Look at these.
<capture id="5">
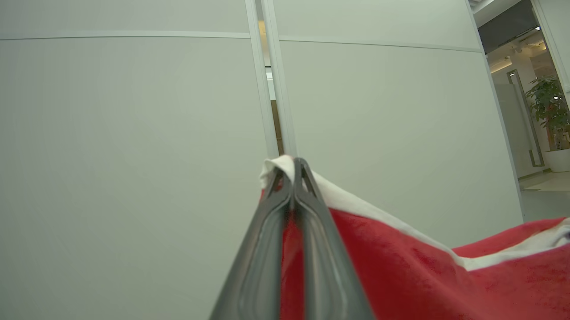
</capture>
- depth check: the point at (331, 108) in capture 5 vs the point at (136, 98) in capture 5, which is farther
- I think the point at (331, 108) in capture 5.
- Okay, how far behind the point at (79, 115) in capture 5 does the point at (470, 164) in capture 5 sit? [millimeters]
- Depth difference is 329 mm.
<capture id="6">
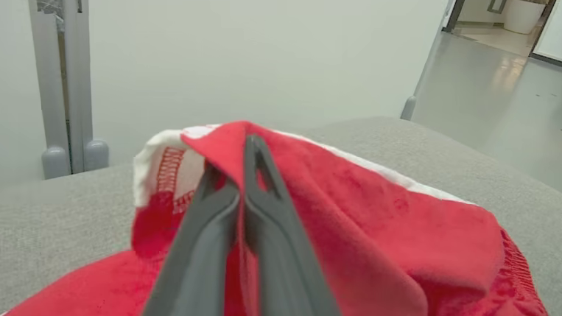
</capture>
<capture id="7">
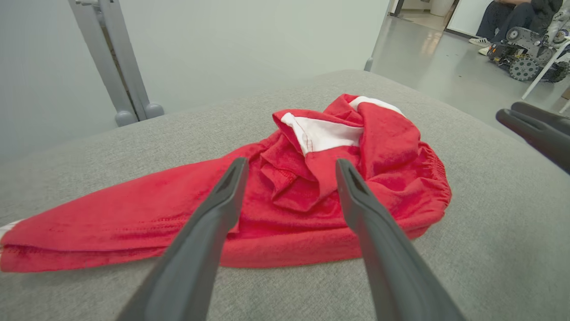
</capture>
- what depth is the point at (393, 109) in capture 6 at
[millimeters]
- Close to 1147 mm.
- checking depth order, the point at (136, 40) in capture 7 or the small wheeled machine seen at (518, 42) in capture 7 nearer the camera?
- Closer: the point at (136, 40) in capture 7
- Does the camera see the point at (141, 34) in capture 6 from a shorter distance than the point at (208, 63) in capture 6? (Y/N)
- Y
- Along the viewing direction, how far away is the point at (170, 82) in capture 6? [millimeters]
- The depth is 645 mm.
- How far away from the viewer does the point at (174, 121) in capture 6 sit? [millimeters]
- Roughly 691 mm.
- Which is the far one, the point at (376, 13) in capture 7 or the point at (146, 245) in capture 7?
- Farther: the point at (376, 13) in capture 7
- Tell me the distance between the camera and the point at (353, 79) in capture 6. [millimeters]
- It's 960 mm away.
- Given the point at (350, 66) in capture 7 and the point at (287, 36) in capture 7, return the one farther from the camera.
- The point at (350, 66) in capture 7 sits farther back.
